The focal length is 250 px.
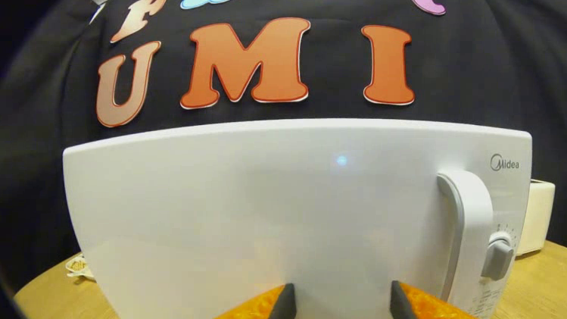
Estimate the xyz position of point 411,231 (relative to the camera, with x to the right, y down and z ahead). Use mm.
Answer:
(80, 52, 131)

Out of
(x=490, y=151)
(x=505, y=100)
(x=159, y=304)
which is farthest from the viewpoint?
(x=505, y=100)

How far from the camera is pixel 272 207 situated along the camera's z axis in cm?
14.4

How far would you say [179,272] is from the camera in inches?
6.06

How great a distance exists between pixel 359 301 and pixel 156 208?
0.16 m

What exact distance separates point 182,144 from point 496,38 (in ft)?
3.67

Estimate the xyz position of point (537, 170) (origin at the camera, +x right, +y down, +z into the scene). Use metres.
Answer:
(0.769, 0.011, 0.437)

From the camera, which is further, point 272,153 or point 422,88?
point 422,88

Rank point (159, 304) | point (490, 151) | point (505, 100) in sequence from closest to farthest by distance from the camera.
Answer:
point (490, 151), point (159, 304), point (505, 100)

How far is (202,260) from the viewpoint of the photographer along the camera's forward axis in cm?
15.1

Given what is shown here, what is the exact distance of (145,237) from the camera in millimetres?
156

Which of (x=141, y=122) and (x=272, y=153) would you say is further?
(x=141, y=122)

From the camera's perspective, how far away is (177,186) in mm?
152

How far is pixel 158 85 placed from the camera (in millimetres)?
652

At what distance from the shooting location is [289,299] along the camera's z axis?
0.419ft

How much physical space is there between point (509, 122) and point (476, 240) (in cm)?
82.8

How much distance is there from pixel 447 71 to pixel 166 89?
86.3 centimetres

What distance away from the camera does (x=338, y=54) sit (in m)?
0.62

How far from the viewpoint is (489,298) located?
12.2 cm

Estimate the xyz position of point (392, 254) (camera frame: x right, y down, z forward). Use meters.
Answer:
(0.068, 0.069, 0.133)

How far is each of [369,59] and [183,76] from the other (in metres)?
0.54

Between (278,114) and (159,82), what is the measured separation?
40.5cm

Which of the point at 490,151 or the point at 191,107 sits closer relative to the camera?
the point at 490,151
